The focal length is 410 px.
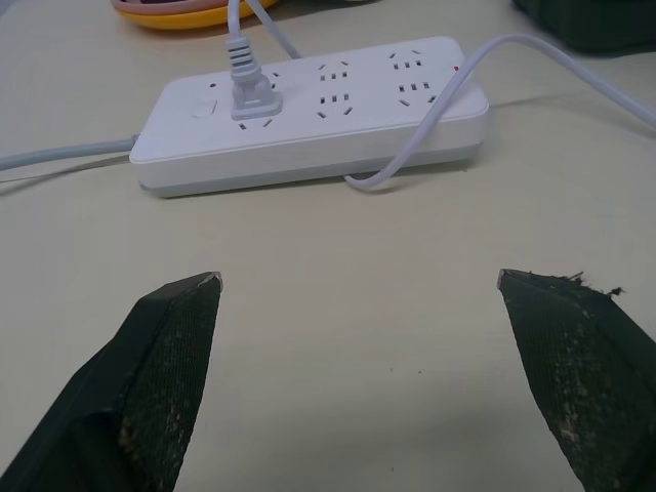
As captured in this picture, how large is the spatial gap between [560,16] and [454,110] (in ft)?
0.48

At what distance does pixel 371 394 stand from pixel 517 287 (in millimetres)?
59

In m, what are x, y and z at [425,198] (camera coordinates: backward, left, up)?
(-0.202, -0.049, 0.025)

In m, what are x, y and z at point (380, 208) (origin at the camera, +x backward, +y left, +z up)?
(-0.202, -0.026, 0.020)

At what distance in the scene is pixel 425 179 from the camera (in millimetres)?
212

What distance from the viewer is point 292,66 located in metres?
0.24

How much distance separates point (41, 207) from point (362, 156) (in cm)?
19.0

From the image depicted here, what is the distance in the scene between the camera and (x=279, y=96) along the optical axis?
22.0 cm

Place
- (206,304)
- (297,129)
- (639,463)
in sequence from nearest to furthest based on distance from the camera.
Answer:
(639,463)
(206,304)
(297,129)

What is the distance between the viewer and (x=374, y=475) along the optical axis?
0.11 meters

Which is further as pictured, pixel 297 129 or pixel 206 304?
pixel 297 129

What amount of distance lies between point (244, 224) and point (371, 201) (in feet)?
0.21

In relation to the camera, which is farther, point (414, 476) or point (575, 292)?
point (414, 476)

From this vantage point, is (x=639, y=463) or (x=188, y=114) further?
(x=188, y=114)

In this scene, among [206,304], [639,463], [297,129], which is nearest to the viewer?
[639,463]

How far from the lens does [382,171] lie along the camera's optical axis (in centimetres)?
20.4

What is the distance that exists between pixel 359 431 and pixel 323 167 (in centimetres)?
13.4

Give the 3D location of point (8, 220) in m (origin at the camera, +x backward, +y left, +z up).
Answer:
(-0.232, 0.186, 0.016)

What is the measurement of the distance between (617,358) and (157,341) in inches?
2.87

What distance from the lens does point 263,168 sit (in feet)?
0.69

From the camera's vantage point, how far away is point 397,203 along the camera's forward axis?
0.20 m

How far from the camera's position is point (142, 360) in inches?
2.45

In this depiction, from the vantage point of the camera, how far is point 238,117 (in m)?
0.22
